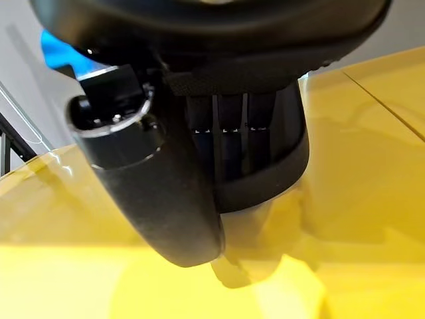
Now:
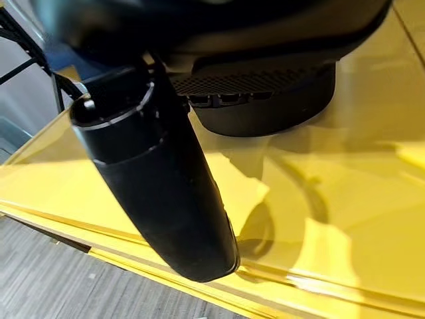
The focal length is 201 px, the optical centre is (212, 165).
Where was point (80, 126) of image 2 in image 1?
on the gripper
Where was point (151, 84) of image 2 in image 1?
on the gripper
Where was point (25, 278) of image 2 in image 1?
out of view
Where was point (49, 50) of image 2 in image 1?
on the gripper
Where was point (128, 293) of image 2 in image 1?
out of view
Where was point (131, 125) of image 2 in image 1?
on the gripper
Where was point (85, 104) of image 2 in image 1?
on the gripper
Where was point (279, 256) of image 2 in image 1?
out of view
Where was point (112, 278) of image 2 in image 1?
out of view
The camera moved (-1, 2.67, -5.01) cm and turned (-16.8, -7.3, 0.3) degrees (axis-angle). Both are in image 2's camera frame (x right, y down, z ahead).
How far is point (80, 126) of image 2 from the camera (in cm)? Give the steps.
Match in image 1: it moves with the camera, so can't triangulate
Depth by eye: about 5.2 cm
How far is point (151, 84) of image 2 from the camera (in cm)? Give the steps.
Match in image 1: it moves with the camera, so can't triangulate
Depth by eye: about 5.3 cm
